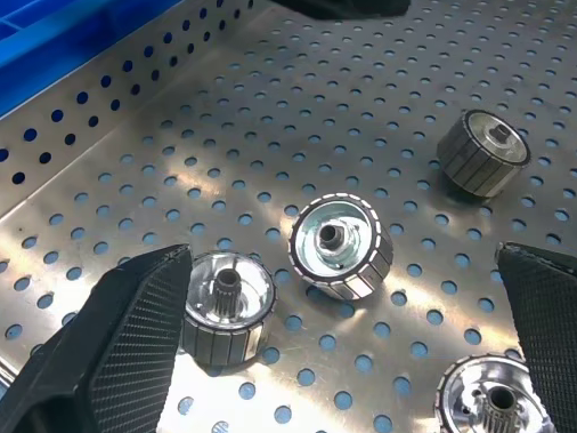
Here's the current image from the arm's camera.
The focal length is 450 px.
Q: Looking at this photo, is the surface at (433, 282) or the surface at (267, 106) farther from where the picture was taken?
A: the surface at (267, 106)
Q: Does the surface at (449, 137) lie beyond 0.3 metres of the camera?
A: no
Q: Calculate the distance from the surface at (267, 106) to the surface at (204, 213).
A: approximately 0.083 metres
